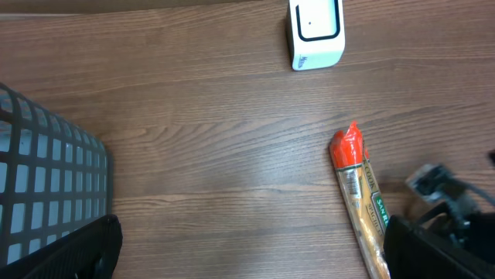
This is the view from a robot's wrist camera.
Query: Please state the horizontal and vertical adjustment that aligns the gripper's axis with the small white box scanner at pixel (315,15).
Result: 11.1 centimetres to the right, 7.5 centimetres up.
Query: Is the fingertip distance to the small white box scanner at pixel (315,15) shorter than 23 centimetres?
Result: No.
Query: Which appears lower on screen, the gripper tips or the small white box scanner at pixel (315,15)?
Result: The gripper tips.
